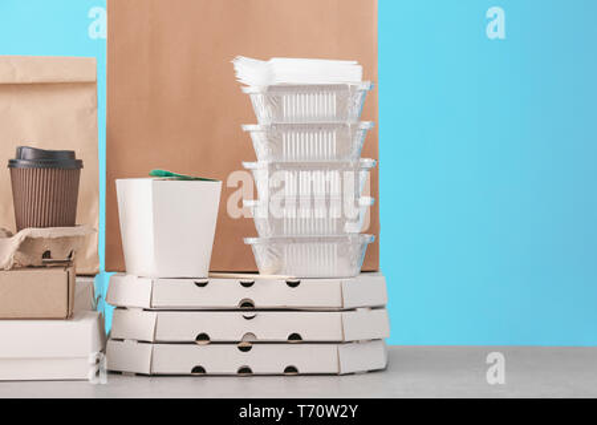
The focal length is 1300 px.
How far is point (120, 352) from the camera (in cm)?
156.3
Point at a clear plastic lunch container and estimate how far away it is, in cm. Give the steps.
Pixel: (308, 102)
Endpoints: (252, 104), (364, 101)
Size in pixels = √((364 - 252)² + (104 - 101)²) = 112 px
Physical size ≈ 13.8 cm
Depth = focal length × physical size / size in pixels = 1300 × 13.8 / 112 = 160.2 cm
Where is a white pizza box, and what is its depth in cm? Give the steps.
Pixel: (251, 324)
Endpoints: (113, 324), (389, 324)
Size in pixels = 389 - 113 = 276 px
Physical size ≈ 33.0 cm
Depth = focal length × physical size / size in pixels = 1300 × 33.0 / 276 = 155.4 cm
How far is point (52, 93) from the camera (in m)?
1.739
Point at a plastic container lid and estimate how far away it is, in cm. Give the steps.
Pixel: (44, 160)
Endpoints: (9, 160), (81, 161)
Size in pixels = √((81 - 9)² + (161 - 160)²) = 72 px
Physical size ≈ 8.6 cm
Depth = focal length × physical size / size in pixels = 1300 × 8.6 / 72 = 155.3 cm
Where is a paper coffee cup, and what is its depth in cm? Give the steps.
Pixel: (44, 187)
Endpoints: (41, 149), (47, 226)
Size in pixels = √((47 - 41)² + (226 - 149)²) = 77 px
Physical size ≈ 9.3 cm
Depth = focal length × physical size / size in pixels = 1300 × 9.3 / 77 = 157.0 cm
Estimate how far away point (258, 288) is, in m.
1.552
